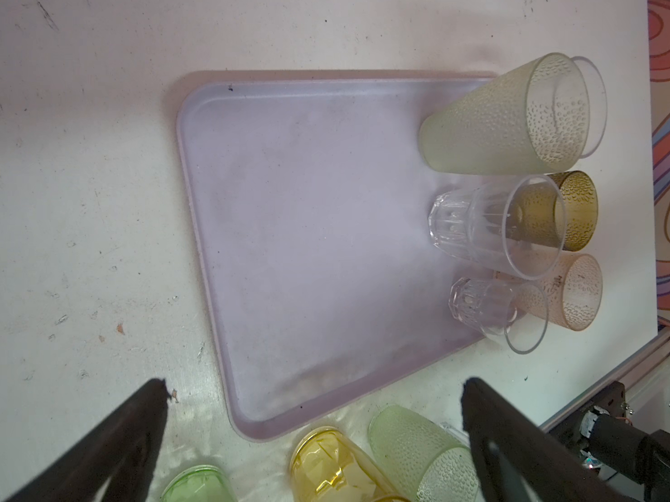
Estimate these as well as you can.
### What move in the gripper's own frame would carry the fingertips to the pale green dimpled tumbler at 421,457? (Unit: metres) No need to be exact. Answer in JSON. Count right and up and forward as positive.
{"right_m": 0.09, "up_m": -0.18, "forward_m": 0.08}

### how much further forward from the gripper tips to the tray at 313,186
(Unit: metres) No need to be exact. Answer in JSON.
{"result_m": 0.19}

